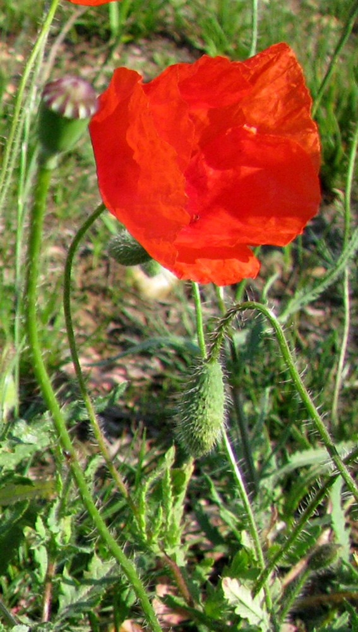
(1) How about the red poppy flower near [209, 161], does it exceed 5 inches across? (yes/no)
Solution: no
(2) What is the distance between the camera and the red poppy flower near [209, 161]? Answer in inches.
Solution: Looks like 11.5 inches.
